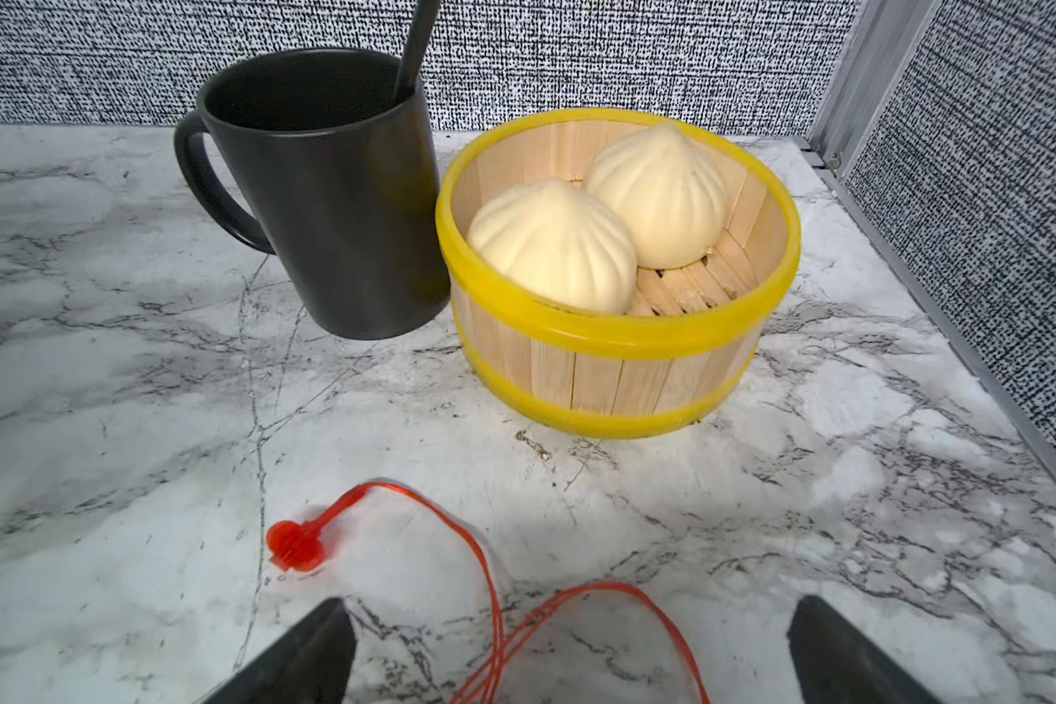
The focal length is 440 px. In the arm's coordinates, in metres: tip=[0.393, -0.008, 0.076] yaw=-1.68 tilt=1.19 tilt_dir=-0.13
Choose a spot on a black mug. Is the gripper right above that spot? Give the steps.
Black mug: pixel (327, 151)
Spot straight below the gripper: (564, 686)
Offset right in the picture ≈ -0.091 m
Offset up in the picture ≈ 0.135 m
Picture right, in the arm's axes = (cos(yaw), sin(yaw)) = (cos(-1.68), sin(-1.68)) = (-0.109, -0.994)
Picture up, in the arm's axes = (-sin(yaw), cos(yaw)) = (0.994, -0.109)
Move = offset right · picture right + offset up · picture up = -0.091 · (-0.109, -0.994) + 0.135 · (0.994, -0.109) = (0.144, 0.076) m
Target = tip + move = (0.393, -0.008) + (0.144, 0.076) = (0.537, 0.068) m
Length of the move = √(0.144² + 0.076²) = 0.163 m
Lined up (within 0.02 m)? 0.163 ≥ 0.02, so no
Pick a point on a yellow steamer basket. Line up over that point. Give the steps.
Yellow steamer basket: pixel (608, 376)
Spot straight below the gripper: (564, 686)
Offset right in the picture ≈ 0.013 m
Offset up in the picture ≈ 0.086 m
Picture right, in the arm's axes = (cos(yaw), sin(yaw)) = (cos(-1.68), sin(-1.68)) = (-0.109, -0.994)
Picture up, in the arm's axes = (-sin(yaw), cos(yaw)) = (0.994, -0.109)
Move = offset right · picture right + offset up · picture up = 0.013 · (-0.109, -0.994) + 0.086 · (0.994, -0.109) = (0.084, -0.022) m
Target = tip + move = (0.393, -0.008) + (0.084, -0.022) = (0.477, -0.030) m
Length of the move = √(0.084² + (-0.022)²) = 0.087 m
Lined up already (within 0.02 m)? 0.087 ≥ 0.02, so no
